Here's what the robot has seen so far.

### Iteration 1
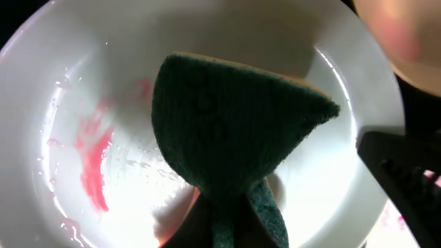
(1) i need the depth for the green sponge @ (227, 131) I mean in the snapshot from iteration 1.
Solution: 7.8 centimeters
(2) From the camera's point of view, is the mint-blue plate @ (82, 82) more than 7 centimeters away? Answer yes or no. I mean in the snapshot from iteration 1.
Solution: yes

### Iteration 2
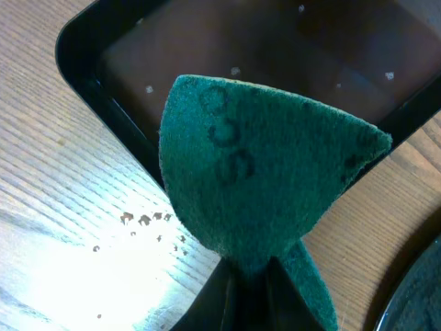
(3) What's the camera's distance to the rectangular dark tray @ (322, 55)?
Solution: 22.3 centimeters

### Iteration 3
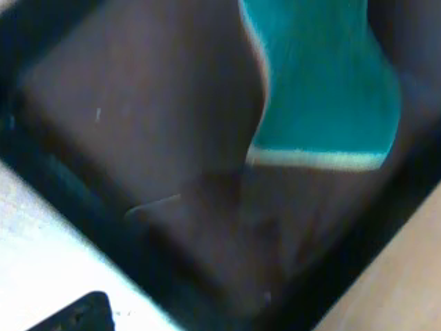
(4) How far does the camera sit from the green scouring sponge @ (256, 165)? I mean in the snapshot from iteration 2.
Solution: 7.5 centimeters
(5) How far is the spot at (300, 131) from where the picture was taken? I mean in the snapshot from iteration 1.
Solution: 8.0 centimeters
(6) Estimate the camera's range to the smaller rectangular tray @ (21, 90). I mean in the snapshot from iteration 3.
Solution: 23.0 centimeters
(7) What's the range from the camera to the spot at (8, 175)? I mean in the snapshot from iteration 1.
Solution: 10.5 centimeters
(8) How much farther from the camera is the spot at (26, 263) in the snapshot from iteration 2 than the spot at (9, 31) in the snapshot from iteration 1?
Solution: 14.6 centimeters
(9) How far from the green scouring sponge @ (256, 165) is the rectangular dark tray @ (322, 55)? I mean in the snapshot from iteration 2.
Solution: 18.4 centimeters
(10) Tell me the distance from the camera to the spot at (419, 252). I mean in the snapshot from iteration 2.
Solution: 24.4 centimeters
